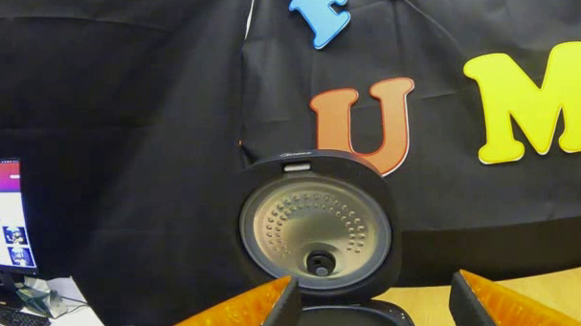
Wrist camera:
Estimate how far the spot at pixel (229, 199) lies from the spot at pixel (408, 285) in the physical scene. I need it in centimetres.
60.9

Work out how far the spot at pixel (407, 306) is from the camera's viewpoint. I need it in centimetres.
58.3

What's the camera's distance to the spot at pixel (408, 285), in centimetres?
72.1

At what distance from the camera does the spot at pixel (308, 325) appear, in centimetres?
36.1

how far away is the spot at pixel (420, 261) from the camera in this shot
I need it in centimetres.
69.0

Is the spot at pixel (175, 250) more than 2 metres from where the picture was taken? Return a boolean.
False

